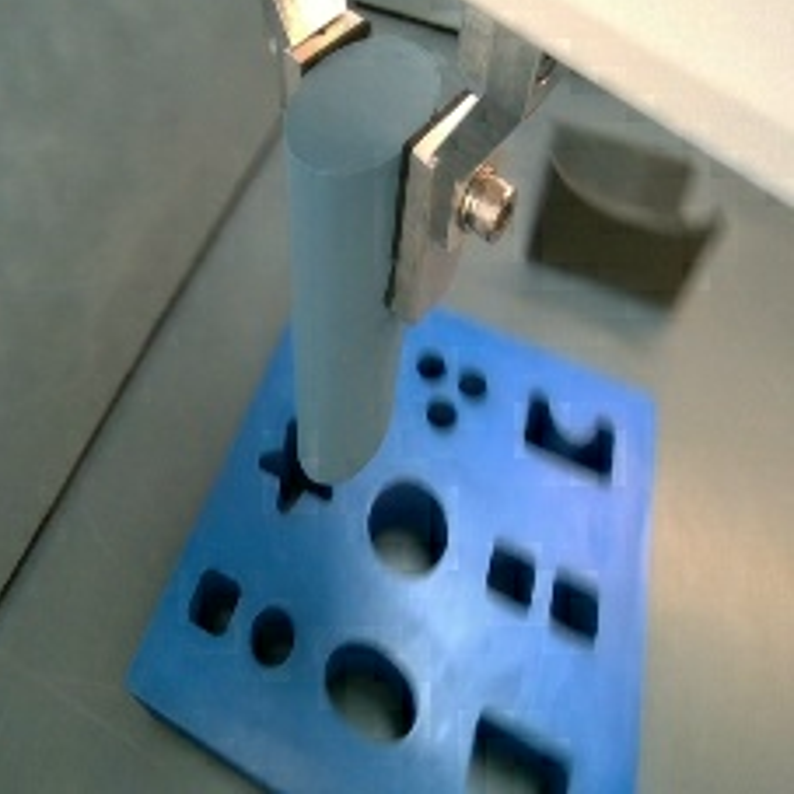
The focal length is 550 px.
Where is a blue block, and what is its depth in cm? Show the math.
Location: (477, 585)
Edges: (189, 544), (643, 565)
Span in pixels = sqrt((643 - 189)**2 + (565 - 544)**2) = 454 px
Actual span ~ 24.0 cm
Distance = focal length * actual span / span in pixels = 550 * 24.0 / 454 = 29.1 cm
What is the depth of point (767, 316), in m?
0.427
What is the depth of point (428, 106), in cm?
11.9
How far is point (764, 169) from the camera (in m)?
0.061
